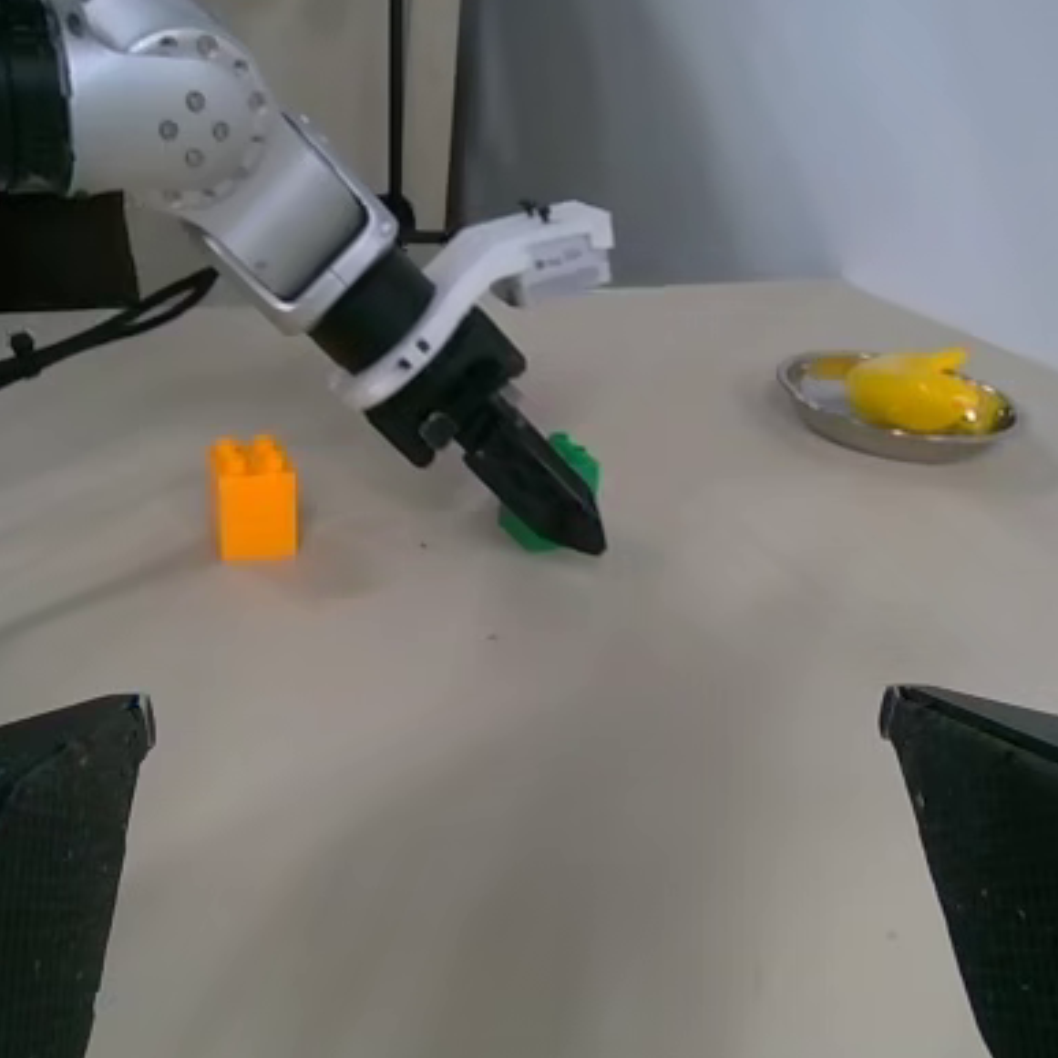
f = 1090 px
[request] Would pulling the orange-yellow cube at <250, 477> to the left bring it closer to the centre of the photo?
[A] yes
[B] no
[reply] [B]
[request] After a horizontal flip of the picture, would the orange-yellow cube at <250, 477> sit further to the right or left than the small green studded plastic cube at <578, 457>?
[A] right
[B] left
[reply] [A]
